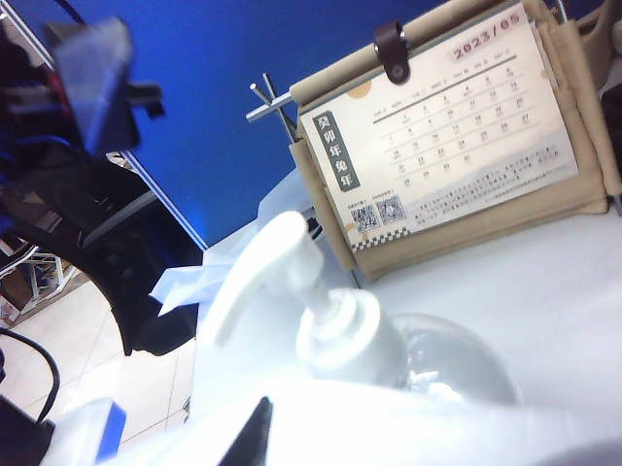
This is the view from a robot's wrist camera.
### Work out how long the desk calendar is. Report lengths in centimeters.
16.2 cm

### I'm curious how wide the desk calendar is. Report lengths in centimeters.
11.3 cm

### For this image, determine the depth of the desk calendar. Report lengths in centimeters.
30.7 cm

